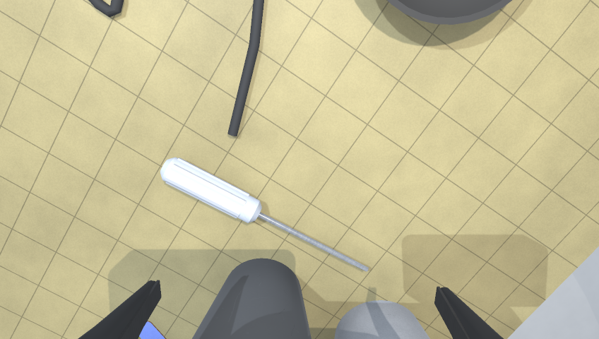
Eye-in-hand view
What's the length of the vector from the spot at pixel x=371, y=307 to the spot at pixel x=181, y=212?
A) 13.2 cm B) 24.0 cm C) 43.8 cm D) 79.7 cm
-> A
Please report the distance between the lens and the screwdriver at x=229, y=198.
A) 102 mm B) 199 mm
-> B
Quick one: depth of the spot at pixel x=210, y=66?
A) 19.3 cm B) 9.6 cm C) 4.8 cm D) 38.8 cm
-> A
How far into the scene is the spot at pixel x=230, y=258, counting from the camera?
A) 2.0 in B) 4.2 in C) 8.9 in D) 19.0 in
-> C
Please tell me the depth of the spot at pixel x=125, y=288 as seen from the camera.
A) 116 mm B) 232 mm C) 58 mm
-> B
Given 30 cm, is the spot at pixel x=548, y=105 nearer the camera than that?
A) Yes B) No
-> A
